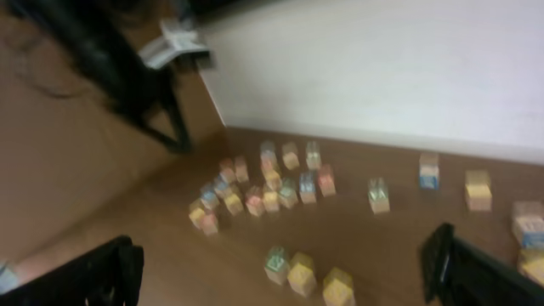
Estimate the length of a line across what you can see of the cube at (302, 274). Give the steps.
Physical size ≈ 3.9 cm
Edge pixels: (289, 271), (314, 277)
Size in pixels = √((314 − 289)² + (277 − 271)²) = 26 px
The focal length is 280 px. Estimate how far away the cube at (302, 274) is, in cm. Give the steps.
Depth = focal length × physical size ÷ size in pixels = 280 × 3.9 ÷ 26 = 42.0 cm
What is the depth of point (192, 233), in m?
0.633
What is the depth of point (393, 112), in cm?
65.1
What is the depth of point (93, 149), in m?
0.856
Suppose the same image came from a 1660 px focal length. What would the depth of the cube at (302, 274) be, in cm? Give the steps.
Depth = focal length × physical size ÷ size in pixels = 1660 × 3.9 ÷ 26 = 249.0 cm
